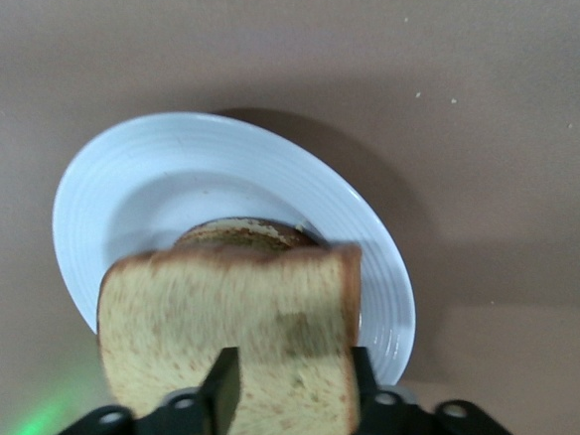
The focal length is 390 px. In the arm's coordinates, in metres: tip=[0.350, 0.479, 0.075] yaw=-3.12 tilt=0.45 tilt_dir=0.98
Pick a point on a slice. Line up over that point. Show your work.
Slice: at (175, 305)
Going straight down, the gripper lands at: (296, 360)
Offset right in the image ≈ -0.059 m
Offset up in the image ≈ 0.016 m
Image right, in the arm's axes = (cos(yaw), sin(yaw)) = (cos(-3.12), sin(-3.12)) = (-1.000, -0.022)
Image up, in the arm's axes = (-sin(yaw), cos(yaw)) = (0.022, -1.000)
Move = offset right × image right + offset up × image up = -0.059 × (-1.000, -0.022) + 0.016 × (0.022, -1.000) = (0.059, -0.015) m
New position = tip + move = (0.350, 0.479) + (0.059, -0.015) = (0.409, 0.464) m
Distance to move = √(0.059² + (-0.015)²) = 0.061 m
Lined up already (within 0.02 m)? 0.061 ≥ 0.02, so no
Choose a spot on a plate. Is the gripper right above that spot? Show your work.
Plate: at (160, 174)
Going straight down, the gripper lands at: (296, 360)
Offset right in the image ≈ -0.083 m
Offset up in the image ≈ 0.063 m
Image right, in the arm's axes = (cos(yaw), sin(yaw)) = (cos(-3.12), sin(-3.12)) = (-1.000, -0.022)
Image up, in the arm's axes = (-sin(yaw), cos(yaw)) = (0.022, -1.000)
Move = offset right × image right + offset up × image up = -0.083 × (-1.000, -0.022) + 0.063 × (0.022, -1.000) = (0.084, -0.061) m
New position = tip + move = (0.350, 0.479) + (0.084, -0.061) = (0.434, 0.418) m
Distance to move = √(0.084² + (-0.061)²) = 0.104 m
Lined up (within 0.02 m)? 0.104 ≥ 0.02, so no
